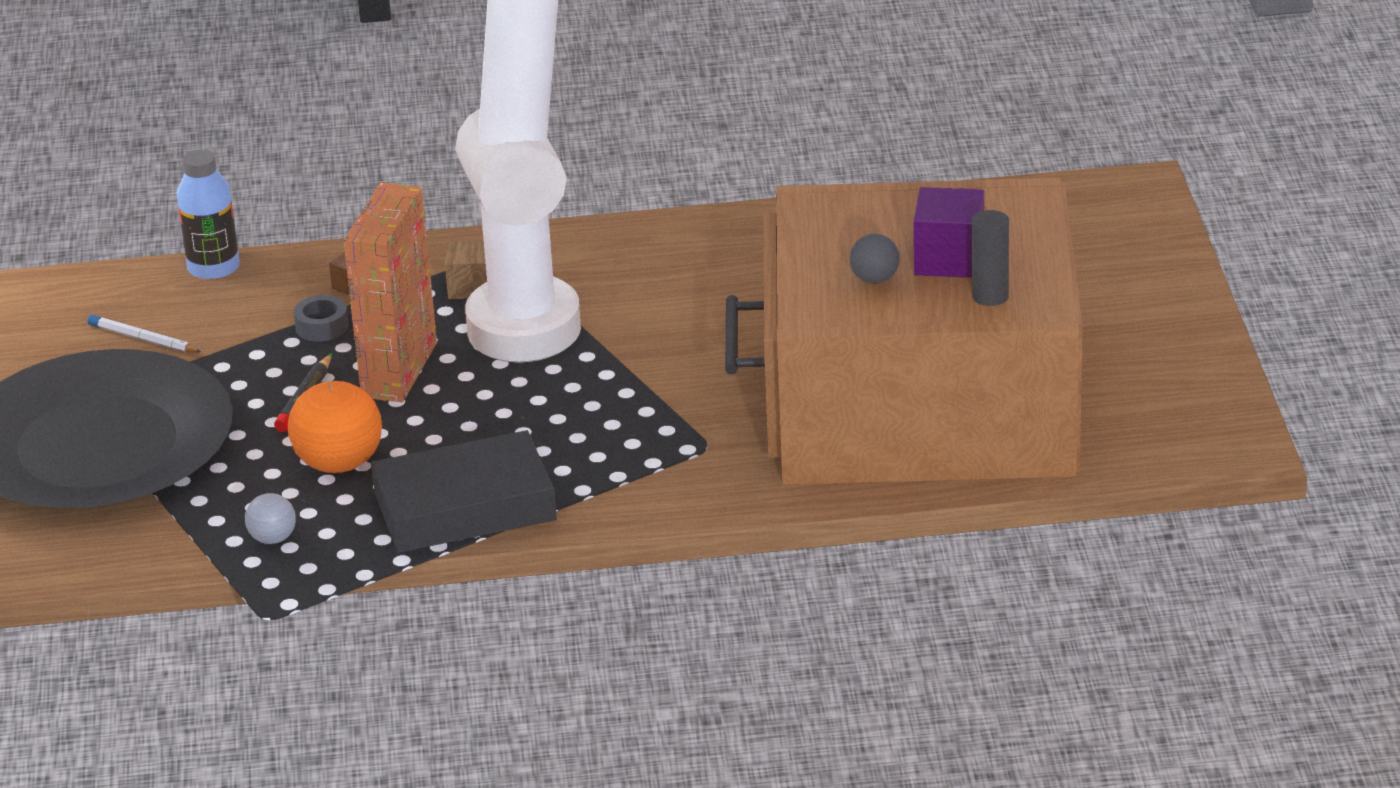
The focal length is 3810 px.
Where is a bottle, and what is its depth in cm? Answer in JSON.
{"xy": [207, 218], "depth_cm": 355.0}
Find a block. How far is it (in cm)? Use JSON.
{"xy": [945, 231], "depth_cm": 323.1}
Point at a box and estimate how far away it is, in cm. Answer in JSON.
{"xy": [463, 491], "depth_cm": 322.6}
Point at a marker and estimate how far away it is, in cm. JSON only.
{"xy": [305, 385], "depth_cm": 340.4}
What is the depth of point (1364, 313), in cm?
475.9
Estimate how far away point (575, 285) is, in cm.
355.1
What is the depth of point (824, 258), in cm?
329.0
